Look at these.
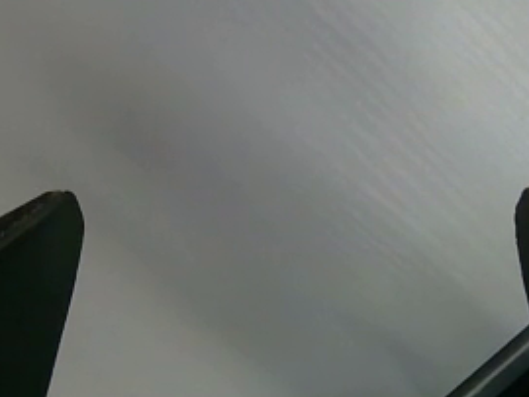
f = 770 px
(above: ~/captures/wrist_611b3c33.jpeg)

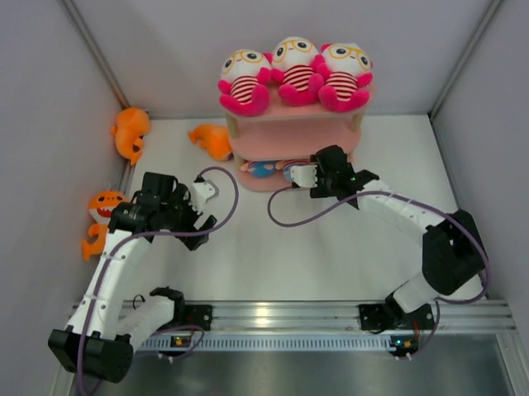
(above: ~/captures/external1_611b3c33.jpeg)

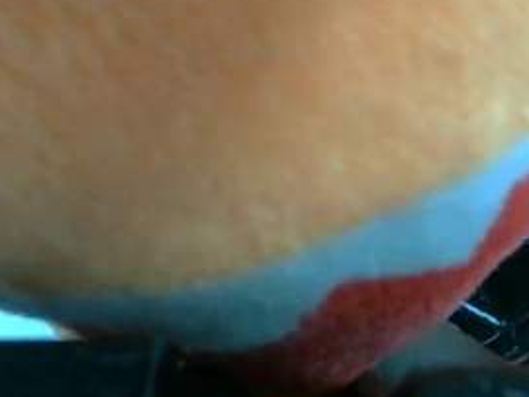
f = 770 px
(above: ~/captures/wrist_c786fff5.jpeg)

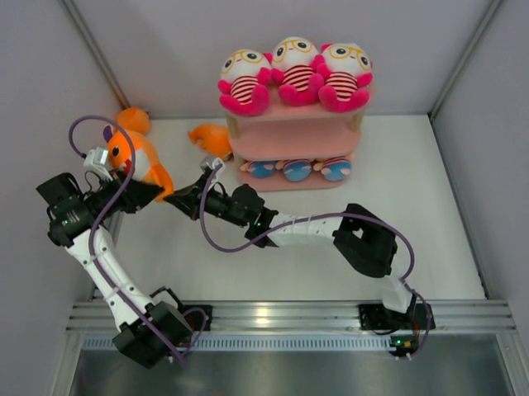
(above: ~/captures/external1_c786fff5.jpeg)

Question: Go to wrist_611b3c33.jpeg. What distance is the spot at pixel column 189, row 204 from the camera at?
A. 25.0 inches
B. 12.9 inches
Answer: B

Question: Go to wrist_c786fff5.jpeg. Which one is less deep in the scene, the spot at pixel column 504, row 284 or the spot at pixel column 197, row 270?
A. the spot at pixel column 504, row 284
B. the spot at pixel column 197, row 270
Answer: B

